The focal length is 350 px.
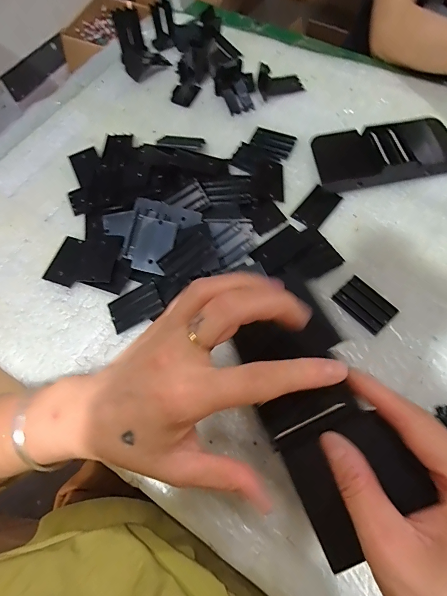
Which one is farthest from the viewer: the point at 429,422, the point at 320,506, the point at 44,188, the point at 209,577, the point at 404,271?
the point at 44,188

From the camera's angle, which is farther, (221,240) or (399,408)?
(221,240)

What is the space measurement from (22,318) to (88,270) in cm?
8.2

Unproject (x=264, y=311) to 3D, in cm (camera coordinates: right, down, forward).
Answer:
(2.0, 0.7, 17.4)

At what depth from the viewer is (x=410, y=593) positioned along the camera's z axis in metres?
0.149

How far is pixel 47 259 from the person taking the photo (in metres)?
0.384

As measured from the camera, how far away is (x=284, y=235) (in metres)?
0.368

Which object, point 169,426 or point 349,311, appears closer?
point 169,426

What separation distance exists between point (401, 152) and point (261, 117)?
177 mm

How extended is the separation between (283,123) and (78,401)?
15.75 inches

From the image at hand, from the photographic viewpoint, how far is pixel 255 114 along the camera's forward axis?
1.491 feet

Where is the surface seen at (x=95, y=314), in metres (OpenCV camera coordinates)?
(-0.131, 0.016, 0.358)

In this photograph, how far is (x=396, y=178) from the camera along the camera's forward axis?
38.4cm

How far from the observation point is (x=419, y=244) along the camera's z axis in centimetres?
36.3

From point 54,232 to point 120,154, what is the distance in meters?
0.121

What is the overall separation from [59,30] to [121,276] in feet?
5.830

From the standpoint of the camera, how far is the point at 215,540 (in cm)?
27.9

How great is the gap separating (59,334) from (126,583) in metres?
0.216

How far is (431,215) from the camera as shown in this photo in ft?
1.234

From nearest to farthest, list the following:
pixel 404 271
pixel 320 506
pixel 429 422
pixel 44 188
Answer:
1. pixel 429 422
2. pixel 320 506
3. pixel 404 271
4. pixel 44 188

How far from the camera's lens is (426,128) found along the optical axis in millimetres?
403

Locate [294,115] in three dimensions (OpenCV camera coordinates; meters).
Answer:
(0.090, -0.232, 0.445)

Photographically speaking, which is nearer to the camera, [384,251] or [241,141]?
[384,251]
